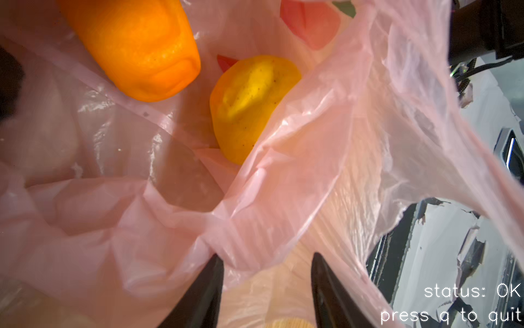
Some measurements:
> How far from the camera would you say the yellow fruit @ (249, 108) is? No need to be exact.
In camera coordinates, the yellow fruit @ (249, 108) has a depth of 106 mm.
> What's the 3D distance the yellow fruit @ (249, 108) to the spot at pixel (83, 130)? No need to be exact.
Straight-line distance, the yellow fruit @ (249, 108) to the spot at pixel (83, 130): 121 mm.
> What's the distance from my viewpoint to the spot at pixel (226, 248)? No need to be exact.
The spot at pixel (226, 248) has a depth from the camera of 102 mm.
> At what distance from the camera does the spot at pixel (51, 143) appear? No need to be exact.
The depth of the spot at pixel (51, 143) is 123 mm.
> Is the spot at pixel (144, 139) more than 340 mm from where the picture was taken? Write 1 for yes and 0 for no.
0
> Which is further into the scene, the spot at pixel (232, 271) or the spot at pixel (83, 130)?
Looking at the spot at pixel (232, 271) and the spot at pixel (83, 130), the one further back is the spot at pixel (83, 130).
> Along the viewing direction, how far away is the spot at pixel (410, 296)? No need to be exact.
The spot at pixel (410, 296) is at a depth of 287 mm.
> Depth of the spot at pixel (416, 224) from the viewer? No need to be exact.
Seen from the camera, the spot at pixel (416, 224) lies at a depth of 284 mm.
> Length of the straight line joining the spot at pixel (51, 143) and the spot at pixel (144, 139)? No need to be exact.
The Euclidean distance from the spot at pixel (51, 143) to the spot at pixel (144, 139) measures 55 mm.
